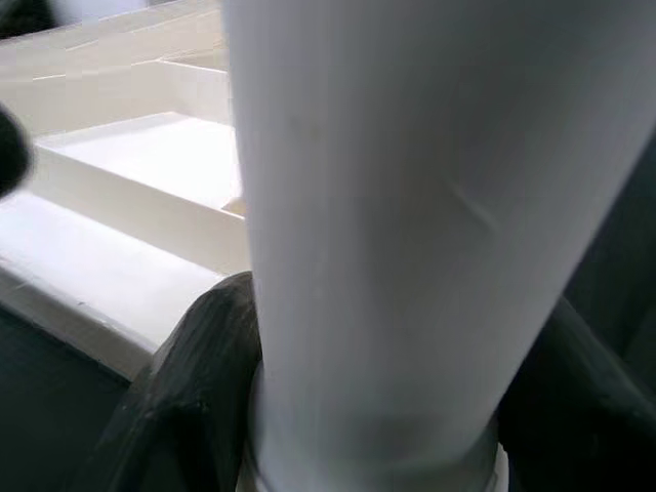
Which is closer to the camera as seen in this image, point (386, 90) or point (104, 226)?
point (386, 90)

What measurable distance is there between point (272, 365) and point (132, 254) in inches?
5.67

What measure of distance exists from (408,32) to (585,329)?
4.8 cm

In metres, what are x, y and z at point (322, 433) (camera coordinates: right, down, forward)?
(-0.001, 0.027, 0.059)

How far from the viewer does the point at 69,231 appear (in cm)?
19.6

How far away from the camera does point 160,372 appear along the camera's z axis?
0.058 m

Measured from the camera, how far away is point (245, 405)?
6.2cm

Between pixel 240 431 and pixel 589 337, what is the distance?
2.07 inches

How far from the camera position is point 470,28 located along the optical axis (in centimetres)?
4.4

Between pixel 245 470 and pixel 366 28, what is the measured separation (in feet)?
0.214

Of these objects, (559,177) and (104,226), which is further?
(104,226)

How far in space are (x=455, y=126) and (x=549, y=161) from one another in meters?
0.014

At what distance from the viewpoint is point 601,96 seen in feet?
0.158

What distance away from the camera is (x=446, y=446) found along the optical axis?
5.8cm

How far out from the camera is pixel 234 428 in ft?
0.192

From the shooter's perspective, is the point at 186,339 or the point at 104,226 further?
the point at 104,226

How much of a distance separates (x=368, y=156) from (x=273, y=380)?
0.121 ft

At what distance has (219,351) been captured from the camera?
2.37 inches

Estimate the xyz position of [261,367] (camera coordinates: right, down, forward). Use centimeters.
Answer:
(-1.1, 2.0, 6.7)

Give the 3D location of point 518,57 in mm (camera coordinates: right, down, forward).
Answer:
(21, -20, 45)

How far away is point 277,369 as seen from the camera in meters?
0.063
